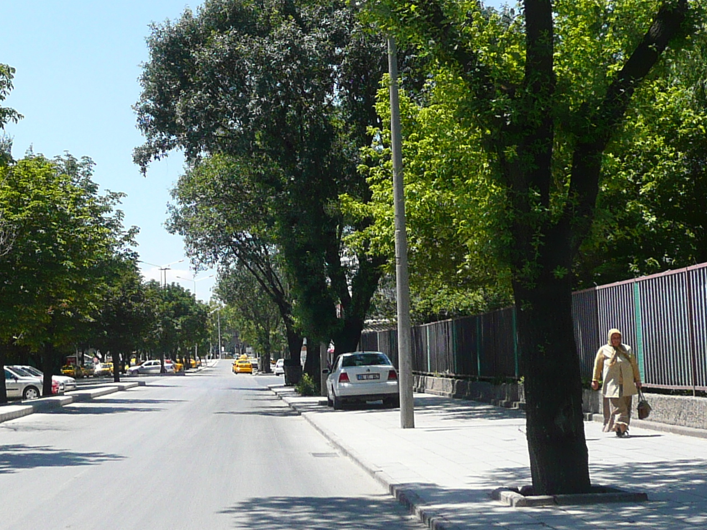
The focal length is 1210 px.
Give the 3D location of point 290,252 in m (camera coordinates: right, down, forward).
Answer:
(-2.02, -0.40, 38.46)

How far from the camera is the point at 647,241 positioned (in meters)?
28.0

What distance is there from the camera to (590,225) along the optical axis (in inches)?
480

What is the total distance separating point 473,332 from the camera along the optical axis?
36.0 metres

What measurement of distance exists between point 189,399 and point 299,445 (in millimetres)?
25362

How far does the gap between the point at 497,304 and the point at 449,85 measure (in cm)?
2717

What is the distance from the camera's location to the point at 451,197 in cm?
2172

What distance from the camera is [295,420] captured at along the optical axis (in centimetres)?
3161

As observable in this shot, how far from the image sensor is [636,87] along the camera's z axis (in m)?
12.0

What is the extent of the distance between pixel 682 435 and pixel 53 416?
20.8 metres

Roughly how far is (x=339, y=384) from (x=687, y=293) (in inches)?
631

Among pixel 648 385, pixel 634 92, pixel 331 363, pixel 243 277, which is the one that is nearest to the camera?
pixel 634 92

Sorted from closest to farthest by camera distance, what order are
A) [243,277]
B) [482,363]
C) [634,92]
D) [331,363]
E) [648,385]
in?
[634,92] < [648,385] < [482,363] < [331,363] < [243,277]

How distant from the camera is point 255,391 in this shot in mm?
56306

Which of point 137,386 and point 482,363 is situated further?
point 137,386

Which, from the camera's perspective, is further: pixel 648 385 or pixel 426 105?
pixel 426 105

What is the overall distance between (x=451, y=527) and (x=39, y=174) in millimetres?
32257

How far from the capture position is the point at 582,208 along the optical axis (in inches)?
475

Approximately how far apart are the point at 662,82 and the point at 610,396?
298 inches

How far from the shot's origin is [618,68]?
12.7 meters

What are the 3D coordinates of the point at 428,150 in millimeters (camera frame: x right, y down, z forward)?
(1613, -2533, 26743)

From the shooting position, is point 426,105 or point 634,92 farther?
point 426,105

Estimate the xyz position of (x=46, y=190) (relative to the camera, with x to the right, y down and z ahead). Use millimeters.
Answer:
(-10177, -2426, 39183)
